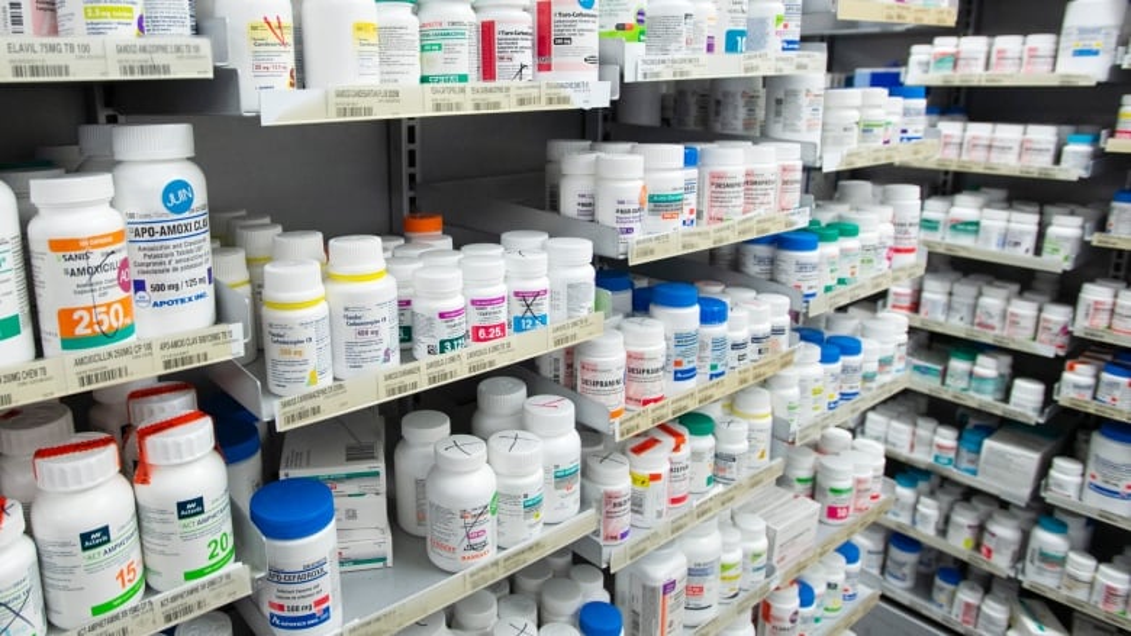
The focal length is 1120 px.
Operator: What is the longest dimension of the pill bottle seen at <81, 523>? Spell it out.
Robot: eleven centimetres
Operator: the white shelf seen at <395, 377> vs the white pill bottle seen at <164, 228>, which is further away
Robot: the white shelf
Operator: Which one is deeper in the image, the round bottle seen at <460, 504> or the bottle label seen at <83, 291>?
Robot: the round bottle
